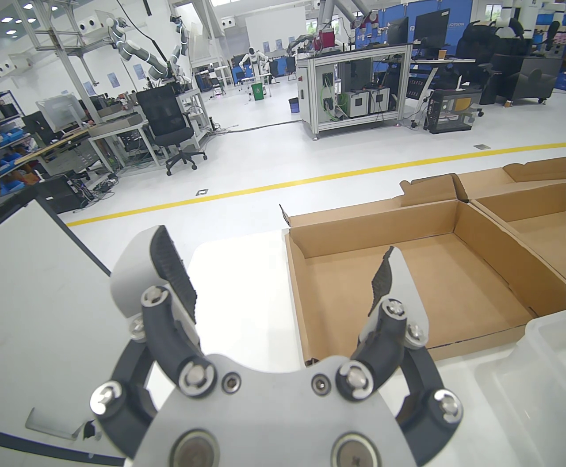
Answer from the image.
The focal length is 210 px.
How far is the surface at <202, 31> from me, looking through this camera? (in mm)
About 4831 mm from the camera.
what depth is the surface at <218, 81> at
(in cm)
Close to 571.7 cm.
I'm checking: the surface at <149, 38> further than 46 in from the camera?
yes
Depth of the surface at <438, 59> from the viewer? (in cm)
About 217.7 cm from the camera.
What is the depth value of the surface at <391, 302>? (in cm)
The surface at <391, 302> sits about 8.2 cm away.
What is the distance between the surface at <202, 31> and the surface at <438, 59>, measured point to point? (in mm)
Straight line: 5401 mm.
